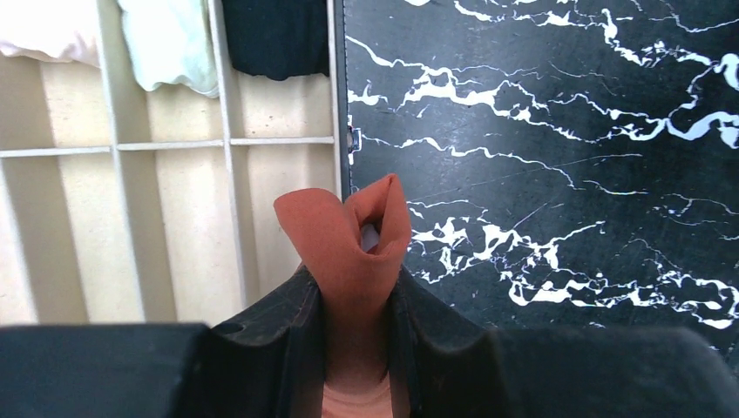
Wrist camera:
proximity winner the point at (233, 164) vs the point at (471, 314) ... The point at (233, 164).
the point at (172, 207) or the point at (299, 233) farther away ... The point at (172, 207).
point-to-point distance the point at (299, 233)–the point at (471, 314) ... 211mm.
